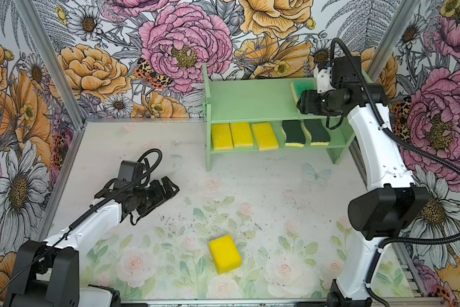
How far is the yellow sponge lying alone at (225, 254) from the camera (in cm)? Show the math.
Opposite edges: (213, 259), (237, 249)
Physical span ≈ 7.9 cm
Span in the image = √((237 − 213)² + (259 − 249)²) = 26 px
Focal length ≈ 280 px
Depth = focal length × physical span ÷ span in the image = 280 × 7.9 ÷ 26 = 85.1 cm
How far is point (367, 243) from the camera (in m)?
0.567
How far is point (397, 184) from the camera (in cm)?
50.8
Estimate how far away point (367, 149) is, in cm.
56.2
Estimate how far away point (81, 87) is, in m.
1.158
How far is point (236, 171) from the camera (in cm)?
107.3
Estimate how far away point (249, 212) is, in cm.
96.3
